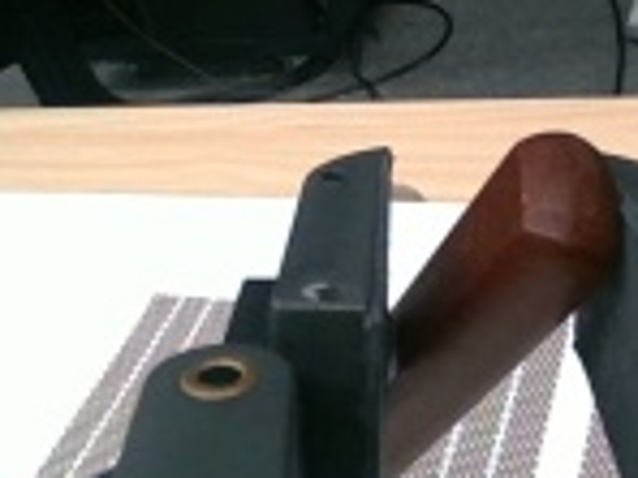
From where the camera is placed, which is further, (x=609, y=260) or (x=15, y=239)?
(x=15, y=239)

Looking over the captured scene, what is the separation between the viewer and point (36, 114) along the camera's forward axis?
1.709ft

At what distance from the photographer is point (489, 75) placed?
1.691m

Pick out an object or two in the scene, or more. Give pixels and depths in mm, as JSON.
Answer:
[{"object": "handle", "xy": [519, 260], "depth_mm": 90}]

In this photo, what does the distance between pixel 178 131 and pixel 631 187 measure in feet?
1.274

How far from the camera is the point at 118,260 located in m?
0.369

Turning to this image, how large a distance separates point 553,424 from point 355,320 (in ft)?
0.643

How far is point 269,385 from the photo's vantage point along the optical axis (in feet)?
0.232

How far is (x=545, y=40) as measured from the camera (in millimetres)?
1720

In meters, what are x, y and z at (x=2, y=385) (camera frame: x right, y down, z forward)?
(-0.108, 0.049, 0.335)

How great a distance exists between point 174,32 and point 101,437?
147.5cm

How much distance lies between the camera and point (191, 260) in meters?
0.355

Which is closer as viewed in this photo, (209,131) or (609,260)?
(609,260)

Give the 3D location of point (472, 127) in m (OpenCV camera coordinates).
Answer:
(0.067, -0.049, 0.400)

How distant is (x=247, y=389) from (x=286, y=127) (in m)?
0.377

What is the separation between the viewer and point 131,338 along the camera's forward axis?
1.093 ft

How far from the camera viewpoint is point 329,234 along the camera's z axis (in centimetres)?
8.7

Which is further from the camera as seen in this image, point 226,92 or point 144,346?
point 226,92
